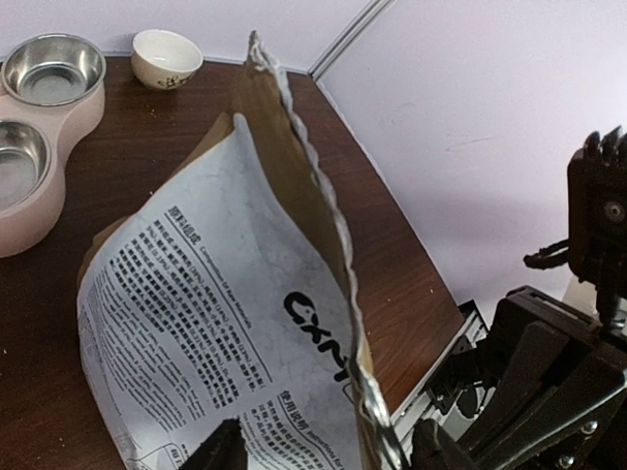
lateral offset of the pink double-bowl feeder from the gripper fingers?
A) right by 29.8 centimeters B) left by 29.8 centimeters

B)

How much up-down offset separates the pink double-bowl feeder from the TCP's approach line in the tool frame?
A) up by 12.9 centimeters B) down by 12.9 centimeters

A)

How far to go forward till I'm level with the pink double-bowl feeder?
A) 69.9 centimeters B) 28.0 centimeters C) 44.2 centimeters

B)

